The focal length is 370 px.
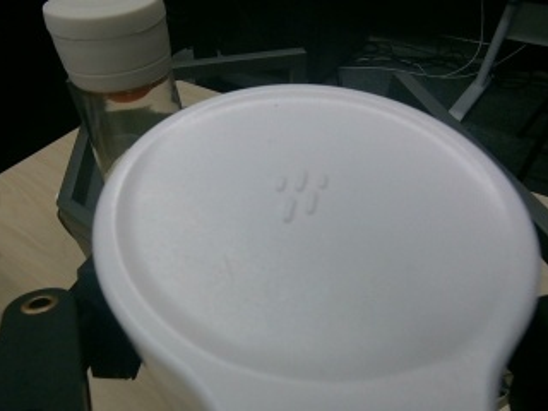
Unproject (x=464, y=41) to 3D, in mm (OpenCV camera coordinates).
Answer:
(1257, -1083, 2547)

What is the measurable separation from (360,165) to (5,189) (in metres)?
0.50

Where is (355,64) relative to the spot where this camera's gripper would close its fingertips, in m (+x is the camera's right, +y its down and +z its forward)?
(0.549, -0.970, 2.466)

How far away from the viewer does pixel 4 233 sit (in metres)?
0.39

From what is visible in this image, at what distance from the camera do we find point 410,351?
0.06 meters

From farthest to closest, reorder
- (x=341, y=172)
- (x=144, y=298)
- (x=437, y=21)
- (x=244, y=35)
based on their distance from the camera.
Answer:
1. (x=437, y=21)
2. (x=244, y=35)
3. (x=341, y=172)
4. (x=144, y=298)

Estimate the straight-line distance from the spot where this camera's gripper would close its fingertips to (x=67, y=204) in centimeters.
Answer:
17.1

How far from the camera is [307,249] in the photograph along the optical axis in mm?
71

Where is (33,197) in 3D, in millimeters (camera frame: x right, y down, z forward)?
(-293, -9, 430)

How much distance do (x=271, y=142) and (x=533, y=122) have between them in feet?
7.35

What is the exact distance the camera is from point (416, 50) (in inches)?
103.81

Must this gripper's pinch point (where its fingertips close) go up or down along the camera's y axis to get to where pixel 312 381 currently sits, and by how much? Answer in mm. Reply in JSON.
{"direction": "down", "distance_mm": 20}

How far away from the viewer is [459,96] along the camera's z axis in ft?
7.33

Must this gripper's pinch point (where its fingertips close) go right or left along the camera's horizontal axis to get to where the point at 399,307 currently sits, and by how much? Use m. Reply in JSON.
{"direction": "right", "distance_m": 0.021}

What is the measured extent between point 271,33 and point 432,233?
6.140 ft

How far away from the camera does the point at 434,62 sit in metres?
2.53

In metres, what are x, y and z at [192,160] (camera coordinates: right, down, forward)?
(-0.019, -0.010, 0.085)

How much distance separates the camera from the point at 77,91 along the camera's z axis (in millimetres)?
175

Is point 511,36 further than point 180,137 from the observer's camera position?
Yes

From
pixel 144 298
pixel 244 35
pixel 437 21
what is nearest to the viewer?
pixel 144 298

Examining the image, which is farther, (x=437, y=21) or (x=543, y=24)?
(x=437, y=21)

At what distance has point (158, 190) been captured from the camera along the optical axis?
0.08m

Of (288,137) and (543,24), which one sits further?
(543,24)

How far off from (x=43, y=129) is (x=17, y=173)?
1.366ft

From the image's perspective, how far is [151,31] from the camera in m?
0.16

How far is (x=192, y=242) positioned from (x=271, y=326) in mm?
22
